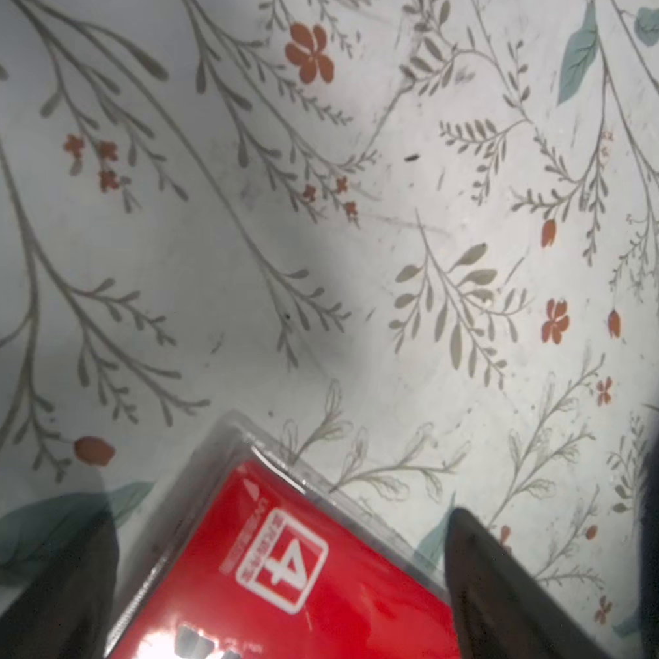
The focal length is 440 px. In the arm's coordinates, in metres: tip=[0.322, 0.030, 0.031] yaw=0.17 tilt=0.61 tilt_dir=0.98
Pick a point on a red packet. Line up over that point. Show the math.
Red packet: at (282, 591)
Spot straight below the gripper: (253, 511)
Offset right in the picture ≈ 0.008 m
Offset up in the picture ≈ -0.021 m
Picture right, in the arm's axes = (cos(yaw), sin(yaw)) = (cos(0.17), sin(0.17)) = (0.986, 0.169)
Picture up, in the arm's axes = (-sin(yaw), cos(yaw)) = (-0.169, 0.986)
Move = offset right × picture right + offset up × picture up = 0.008 × (0.986, 0.169) + (-0.021) × (-0.169, 0.986) = (0.011, -0.019) m
Target = tip + move = (0.322, 0.030) + (0.011, -0.019) = (0.333, 0.011) m
Length of the move = √(0.011² + (-0.019)²) = 0.022 m
Lined up to begin with (within 0.02 m)? 0.022 ≥ 0.02, so no
